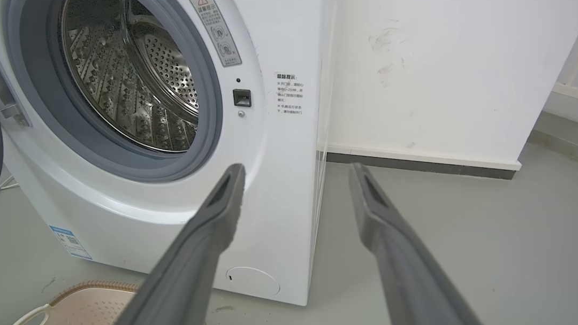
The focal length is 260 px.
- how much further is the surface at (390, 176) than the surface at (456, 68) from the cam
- 202 mm.
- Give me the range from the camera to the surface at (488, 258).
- 674 mm.
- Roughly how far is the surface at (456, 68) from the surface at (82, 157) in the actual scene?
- 957 mm.
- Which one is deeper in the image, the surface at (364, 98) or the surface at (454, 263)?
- The surface at (364, 98).
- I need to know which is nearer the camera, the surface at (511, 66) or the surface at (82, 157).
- The surface at (82, 157).
